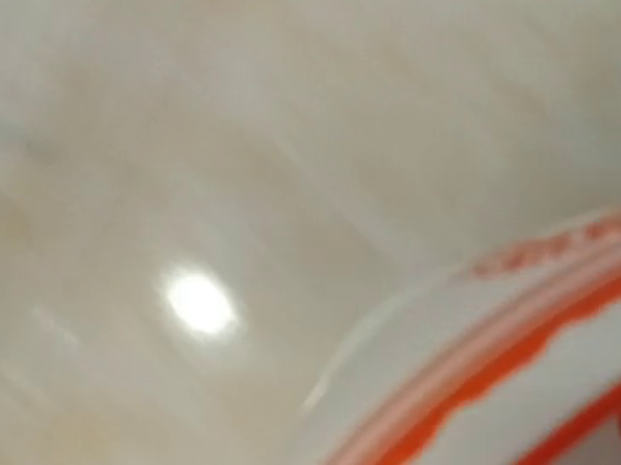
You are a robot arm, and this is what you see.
### Roughly how far is the spot at pixel column 247, row 209 from the spot at pixel column 230, row 248 in the actual scene? Report lengths in centimetres. Number only.
1.3

### Say how far the spot at pixel column 390, row 125 is from the spot at pixel column 23, row 7. Report lengths in centimetres. Number only.
13.2

### how far between the spot at pixel column 339, row 240 and the spot at pixel column 478, row 149
Report lengths in centimetres. Number only.
5.0

### How far is the spot at pixel column 197, row 274 from me, looking through this camera? Report lengths in centimetres. Number only.
25.6

### how far away is the spot at pixel column 23, row 7 from the camera in this shot
Report lengths in centimetres. Number only.
28.5

### what depth is the spot at pixel column 247, row 209 at
Report lengths in centimetres. Number only.
26.0

### Could you estimate how far the spot at pixel column 230, row 248 is from the camera? Report lengths in centimetres. Number only.
25.7

### Range to the spot at pixel column 478, row 149? Report lengths in centimetres. Number only.
26.2

